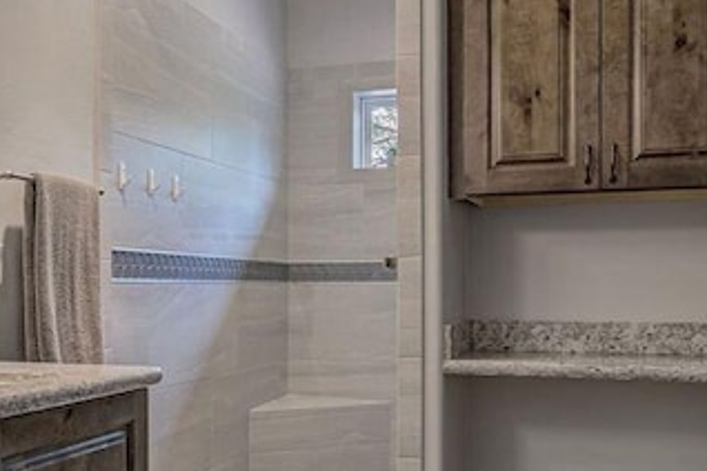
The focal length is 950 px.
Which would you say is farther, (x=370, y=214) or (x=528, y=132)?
(x=370, y=214)

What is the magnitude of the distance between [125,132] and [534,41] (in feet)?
4.75

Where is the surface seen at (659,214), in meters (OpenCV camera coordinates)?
(0.96, -0.07, 3.22)

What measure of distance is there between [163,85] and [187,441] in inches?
56.9

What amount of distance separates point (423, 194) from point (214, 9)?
185 cm

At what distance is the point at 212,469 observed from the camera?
4066 mm

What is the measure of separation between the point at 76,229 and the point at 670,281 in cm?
189

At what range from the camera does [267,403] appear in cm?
474

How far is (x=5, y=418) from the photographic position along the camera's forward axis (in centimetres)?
172

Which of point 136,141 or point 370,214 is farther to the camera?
point 370,214

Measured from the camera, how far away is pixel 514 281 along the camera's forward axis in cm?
332

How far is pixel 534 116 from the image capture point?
2.98 meters

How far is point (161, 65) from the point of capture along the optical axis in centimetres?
369

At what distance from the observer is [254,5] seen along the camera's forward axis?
4742mm

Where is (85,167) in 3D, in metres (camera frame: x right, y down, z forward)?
(-0.90, -0.23, 3.12)

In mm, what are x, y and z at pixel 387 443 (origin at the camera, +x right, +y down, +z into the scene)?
(163, 1039, 4823)

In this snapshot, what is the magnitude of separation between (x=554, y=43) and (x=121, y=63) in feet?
4.89

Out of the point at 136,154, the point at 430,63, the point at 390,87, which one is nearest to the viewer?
the point at 430,63

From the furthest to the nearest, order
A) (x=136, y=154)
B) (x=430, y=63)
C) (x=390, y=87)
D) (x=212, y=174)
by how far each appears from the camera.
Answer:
1. (x=390, y=87)
2. (x=212, y=174)
3. (x=136, y=154)
4. (x=430, y=63)

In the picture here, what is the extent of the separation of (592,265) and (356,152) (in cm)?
210

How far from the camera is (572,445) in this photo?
3.26 metres

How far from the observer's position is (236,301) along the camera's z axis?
175 inches

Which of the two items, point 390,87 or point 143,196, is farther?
point 390,87
